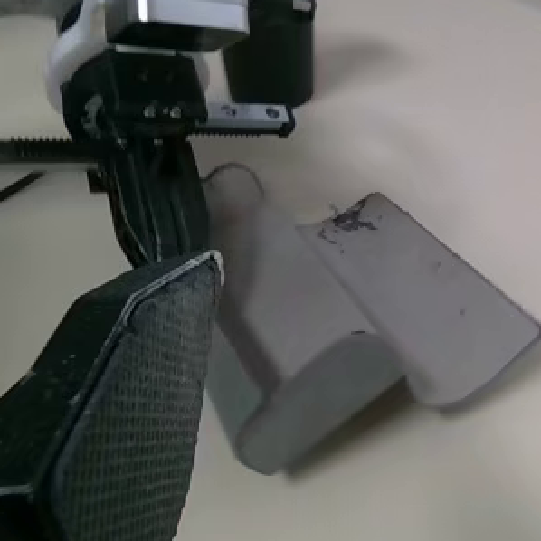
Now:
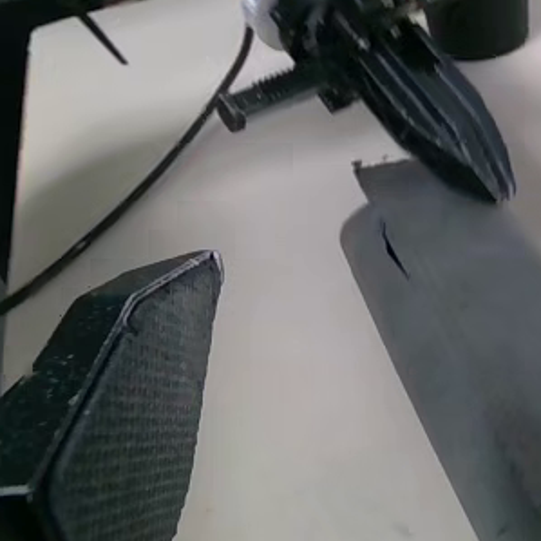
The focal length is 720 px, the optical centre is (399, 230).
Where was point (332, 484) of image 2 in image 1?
hidden
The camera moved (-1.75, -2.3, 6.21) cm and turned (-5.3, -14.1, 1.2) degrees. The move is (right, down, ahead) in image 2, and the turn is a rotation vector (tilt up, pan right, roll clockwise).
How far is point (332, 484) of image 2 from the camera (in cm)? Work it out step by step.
In image 1: hidden, so can't triangulate
Depth ≈ 21.9 cm
